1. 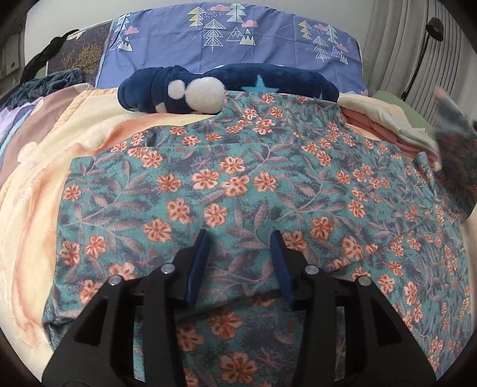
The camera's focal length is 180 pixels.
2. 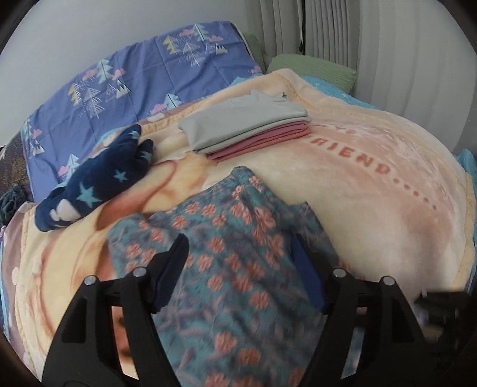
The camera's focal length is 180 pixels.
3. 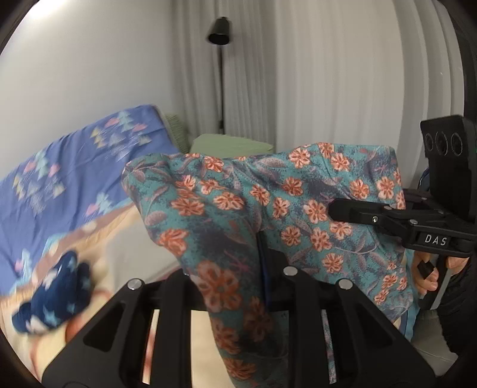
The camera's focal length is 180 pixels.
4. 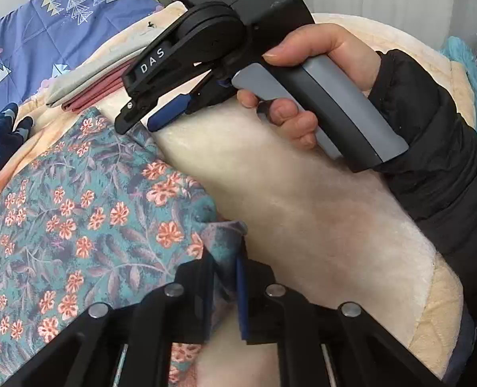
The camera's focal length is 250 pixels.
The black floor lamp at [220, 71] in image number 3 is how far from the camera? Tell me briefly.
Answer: That's 100.4 centimetres.
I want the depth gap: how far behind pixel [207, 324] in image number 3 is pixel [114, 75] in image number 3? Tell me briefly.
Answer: 63.4 centimetres more distance.
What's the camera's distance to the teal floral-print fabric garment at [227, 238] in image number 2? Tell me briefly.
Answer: That's 19.1 centimetres.
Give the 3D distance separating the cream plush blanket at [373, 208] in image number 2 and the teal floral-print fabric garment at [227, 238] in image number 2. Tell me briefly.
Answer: My estimate is 19.0 centimetres.
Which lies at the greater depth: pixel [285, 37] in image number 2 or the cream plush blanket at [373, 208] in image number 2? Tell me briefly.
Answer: Pixel [285, 37] in image number 2 is farther.
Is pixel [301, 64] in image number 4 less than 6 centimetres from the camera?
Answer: no
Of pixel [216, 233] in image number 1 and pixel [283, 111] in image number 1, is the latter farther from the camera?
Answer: yes
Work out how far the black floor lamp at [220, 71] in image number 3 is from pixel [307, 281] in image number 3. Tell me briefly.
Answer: Looks like 124.8 centimetres.
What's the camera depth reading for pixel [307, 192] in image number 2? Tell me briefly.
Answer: It's about 22.9 centimetres away.
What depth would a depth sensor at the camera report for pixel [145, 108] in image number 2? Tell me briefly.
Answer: I'd estimate 76.4 centimetres.
